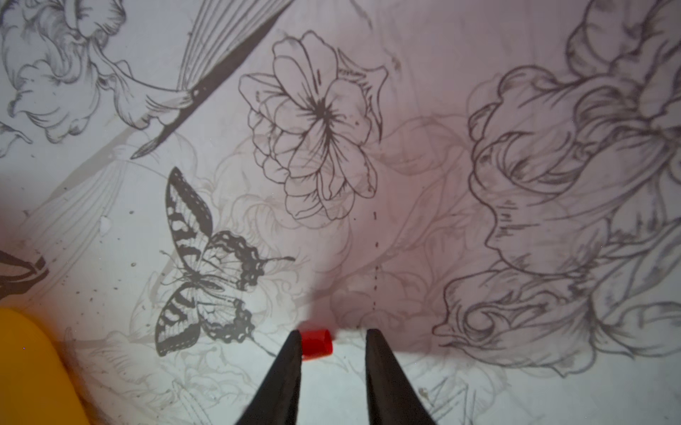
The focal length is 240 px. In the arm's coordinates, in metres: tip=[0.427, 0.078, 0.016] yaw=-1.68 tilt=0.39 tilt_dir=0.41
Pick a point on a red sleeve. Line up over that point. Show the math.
Red sleeve: at (316, 344)
Going straight down, the gripper lands at: (339, 334)
Offset right in the picture ≈ -0.009 m
Offset up in the picture ≈ -0.003 m
Picture right, in the arm's axes = (cos(yaw), sin(yaw)) = (cos(-1.68), sin(-1.68)) = (-0.109, -0.994)
Picture up, in the arm's axes = (-sin(yaw), cos(yaw)) = (0.994, -0.109)
Move = offset right × picture right + offset up × picture up = -0.009 × (-0.109, -0.994) + (-0.003) × (0.994, -0.109) = (-0.002, 0.009) m
Target = tip + move = (0.427, 0.078) + (-0.002, 0.009) = (0.425, 0.087) m
Length of the move = √((-0.002)² + 0.009²) = 0.009 m
Already lined up (within 0.02 m)? 0.009 < 0.02, so yes
